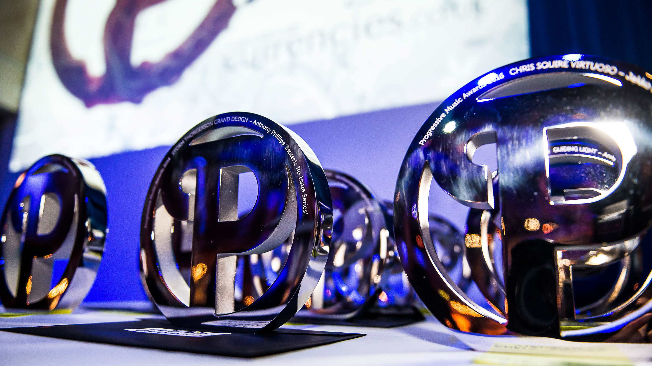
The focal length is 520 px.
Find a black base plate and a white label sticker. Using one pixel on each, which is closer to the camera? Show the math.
Black base plate: at (366, 320), depth ≈ 49.1 cm
White label sticker: at (175, 331), depth ≈ 38.0 cm
Depths: 38.0 < 49.1
Closer to the camera: white label sticker
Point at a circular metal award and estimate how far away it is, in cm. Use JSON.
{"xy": [224, 233], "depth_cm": 40.2}
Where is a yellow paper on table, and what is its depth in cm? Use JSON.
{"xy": [553, 355], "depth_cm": 30.8}
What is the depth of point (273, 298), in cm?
37.2
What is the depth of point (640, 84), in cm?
32.7
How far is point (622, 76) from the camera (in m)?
0.330
